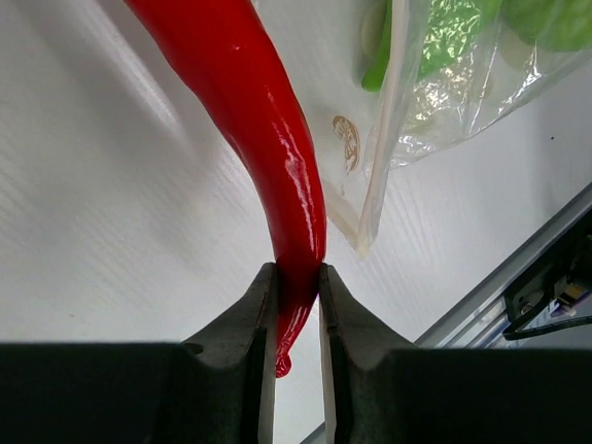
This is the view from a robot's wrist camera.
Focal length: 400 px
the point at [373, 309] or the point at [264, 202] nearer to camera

point at [264, 202]

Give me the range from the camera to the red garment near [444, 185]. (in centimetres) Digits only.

Not in this picture

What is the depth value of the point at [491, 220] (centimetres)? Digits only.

30.6

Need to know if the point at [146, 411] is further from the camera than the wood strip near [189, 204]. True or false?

Not found

